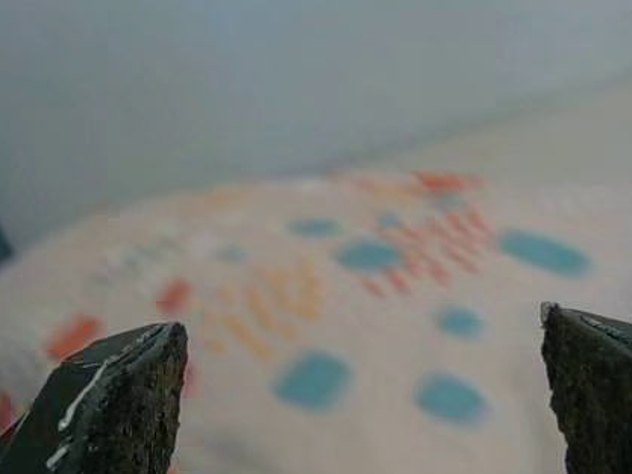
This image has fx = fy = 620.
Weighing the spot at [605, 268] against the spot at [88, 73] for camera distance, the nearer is the spot at [605, 268].
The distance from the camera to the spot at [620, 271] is 21.8 cm.
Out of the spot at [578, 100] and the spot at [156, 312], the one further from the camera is the spot at [578, 100].
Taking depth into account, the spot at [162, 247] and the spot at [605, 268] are 19.2 cm apart.
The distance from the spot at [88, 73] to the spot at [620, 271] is 86.2 cm.
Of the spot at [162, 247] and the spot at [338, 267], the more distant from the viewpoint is the spot at [162, 247].
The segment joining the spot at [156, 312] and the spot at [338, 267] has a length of 8.1 cm.
